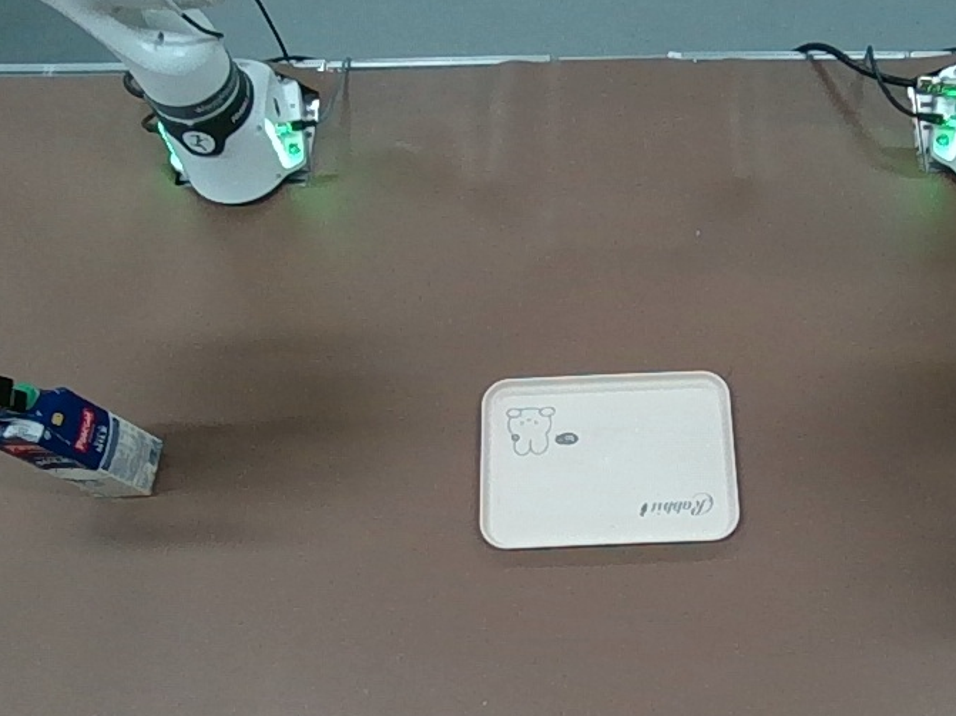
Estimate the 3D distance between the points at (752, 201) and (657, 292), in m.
0.19
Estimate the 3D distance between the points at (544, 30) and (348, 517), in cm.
177.2
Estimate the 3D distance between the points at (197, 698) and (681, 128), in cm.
95.3
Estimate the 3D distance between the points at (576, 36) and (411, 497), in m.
1.76
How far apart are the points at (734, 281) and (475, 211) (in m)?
0.36
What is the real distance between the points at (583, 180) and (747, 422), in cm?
41.4
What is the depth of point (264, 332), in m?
1.22
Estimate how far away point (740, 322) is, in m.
1.20
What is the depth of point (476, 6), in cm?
245.3
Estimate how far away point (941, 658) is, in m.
1.05
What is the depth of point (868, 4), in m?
2.43
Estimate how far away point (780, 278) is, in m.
1.23
